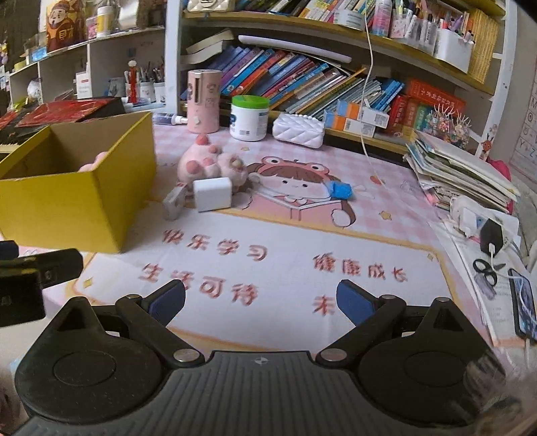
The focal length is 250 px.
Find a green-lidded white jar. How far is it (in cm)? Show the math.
Position in the image: (249, 117)
Edges: (229, 116), (268, 120)
Size in the image = sqrt((268 - 229)**2 + (120 - 116)**2) = 39 px
Actual size ~ 9.3 cm
Distance = focal length * actual size / size in the image = 250 * 9.3 / 39 = 59.6 cm
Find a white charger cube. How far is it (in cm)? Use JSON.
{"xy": [213, 195], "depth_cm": 34.8}
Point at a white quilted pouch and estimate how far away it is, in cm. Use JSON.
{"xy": [298, 130], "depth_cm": 56.3}
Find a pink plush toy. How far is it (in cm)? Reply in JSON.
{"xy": [208, 164], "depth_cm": 35.5}
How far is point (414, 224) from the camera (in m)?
0.398
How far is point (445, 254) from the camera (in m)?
0.345
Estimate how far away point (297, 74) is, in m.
0.612
